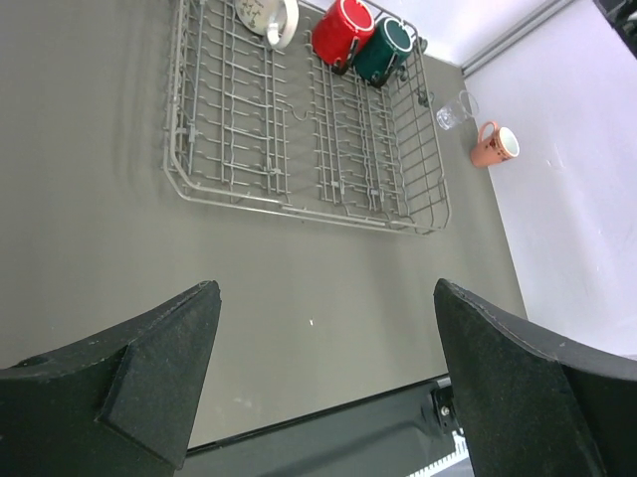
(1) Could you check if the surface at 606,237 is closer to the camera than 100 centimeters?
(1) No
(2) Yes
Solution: 2
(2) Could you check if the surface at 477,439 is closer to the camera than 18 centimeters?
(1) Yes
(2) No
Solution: 1
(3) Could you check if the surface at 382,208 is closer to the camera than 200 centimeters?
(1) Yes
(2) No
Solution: 1
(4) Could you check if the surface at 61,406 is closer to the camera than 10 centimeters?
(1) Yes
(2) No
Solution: 1
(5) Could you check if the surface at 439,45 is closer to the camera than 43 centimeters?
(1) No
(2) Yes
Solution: 1
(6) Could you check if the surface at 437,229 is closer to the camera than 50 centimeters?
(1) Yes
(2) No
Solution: 2
